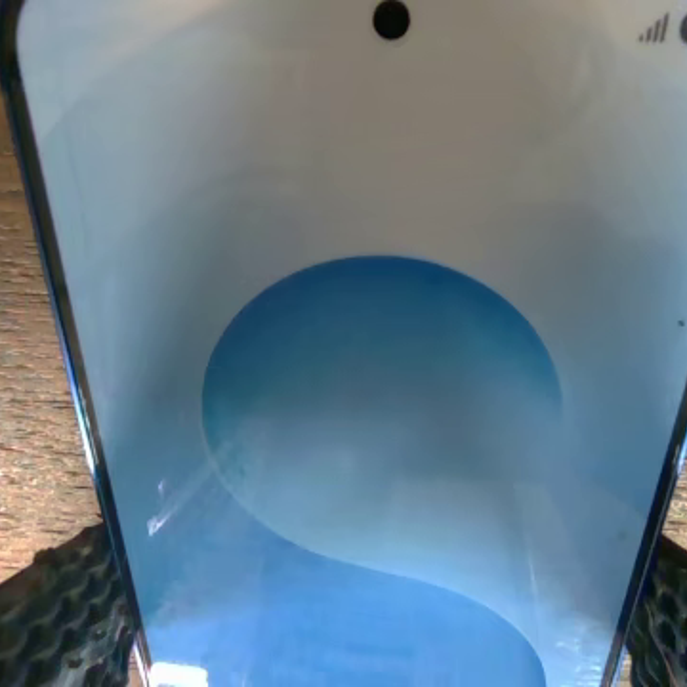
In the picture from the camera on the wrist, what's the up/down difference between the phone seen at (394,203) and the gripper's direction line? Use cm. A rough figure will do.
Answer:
up: 6
